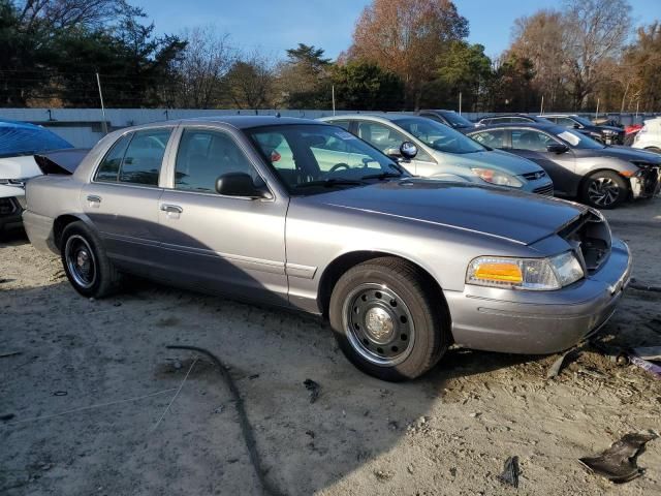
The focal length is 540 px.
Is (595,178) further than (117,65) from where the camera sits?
No

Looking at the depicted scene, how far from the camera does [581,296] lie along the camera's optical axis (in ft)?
9.46

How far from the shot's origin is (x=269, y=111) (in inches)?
812

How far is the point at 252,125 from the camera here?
13.3 ft

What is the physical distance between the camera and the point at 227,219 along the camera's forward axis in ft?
12.5

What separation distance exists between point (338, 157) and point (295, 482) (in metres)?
2.55

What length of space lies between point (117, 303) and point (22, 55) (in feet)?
66.8

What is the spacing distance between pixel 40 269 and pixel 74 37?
63.8ft

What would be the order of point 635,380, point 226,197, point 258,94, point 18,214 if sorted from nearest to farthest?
point 635,380, point 226,197, point 18,214, point 258,94

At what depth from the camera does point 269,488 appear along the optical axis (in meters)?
2.42

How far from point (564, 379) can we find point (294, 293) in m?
1.75

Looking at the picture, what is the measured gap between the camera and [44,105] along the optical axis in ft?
59.8

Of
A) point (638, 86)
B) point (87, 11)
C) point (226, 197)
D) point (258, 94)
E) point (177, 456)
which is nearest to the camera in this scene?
point (177, 456)

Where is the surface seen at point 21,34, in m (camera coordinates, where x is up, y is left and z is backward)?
(8.44, 12.24, -21.42)

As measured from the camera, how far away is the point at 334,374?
3457 mm

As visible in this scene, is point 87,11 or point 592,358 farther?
point 87,11

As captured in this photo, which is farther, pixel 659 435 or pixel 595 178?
pixel 595 178

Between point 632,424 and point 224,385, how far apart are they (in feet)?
7.47

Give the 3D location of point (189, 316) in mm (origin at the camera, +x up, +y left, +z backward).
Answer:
(-573, 1176, -4516)

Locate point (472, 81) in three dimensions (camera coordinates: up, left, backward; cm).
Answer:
(1463, -1245, -4747)

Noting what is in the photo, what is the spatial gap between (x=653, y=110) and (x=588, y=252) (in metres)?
70.1

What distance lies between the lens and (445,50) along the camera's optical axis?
5125 centimetres

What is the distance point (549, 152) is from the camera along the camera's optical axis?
9.51 m
